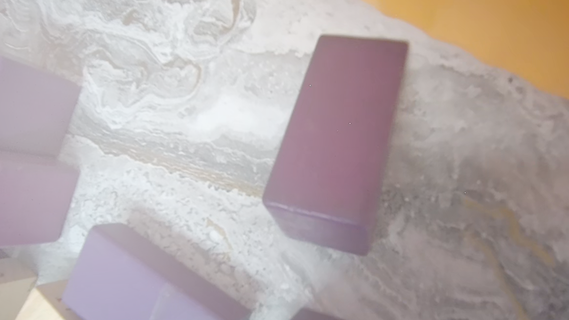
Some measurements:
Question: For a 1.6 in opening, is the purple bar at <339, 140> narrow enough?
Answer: yes

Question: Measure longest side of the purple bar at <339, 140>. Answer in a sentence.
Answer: I'd guess 2.4 in.

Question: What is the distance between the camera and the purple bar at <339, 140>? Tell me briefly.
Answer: Somewhere near 3.6 in.

